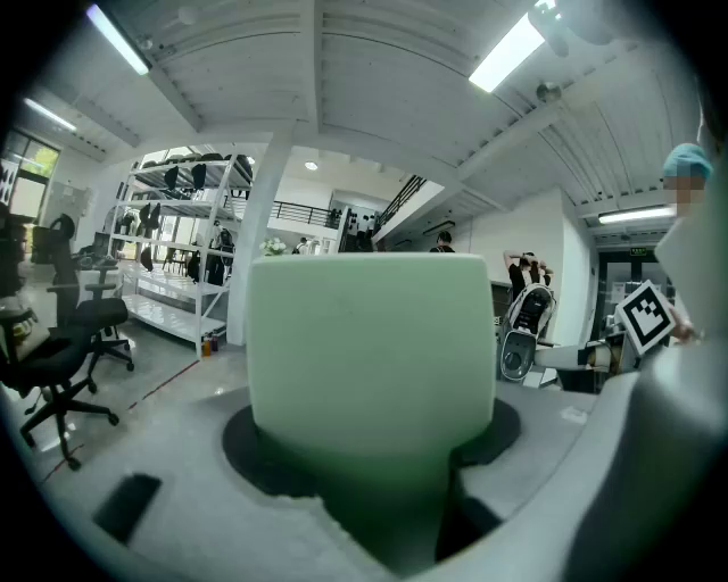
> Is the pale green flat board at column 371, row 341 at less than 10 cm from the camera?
yes
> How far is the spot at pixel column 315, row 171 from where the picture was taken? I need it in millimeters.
7110 mm or so.
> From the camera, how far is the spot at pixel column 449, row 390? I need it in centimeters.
Maybe 6.8 cm.
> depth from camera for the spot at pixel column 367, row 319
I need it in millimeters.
The camera is 70 mm from the spot at pixel column 367, row 319.
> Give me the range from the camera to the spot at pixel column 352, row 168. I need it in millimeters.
7354 mm from the camera.
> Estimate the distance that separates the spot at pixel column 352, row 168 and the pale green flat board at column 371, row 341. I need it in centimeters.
Best guess: 939.2 cm.
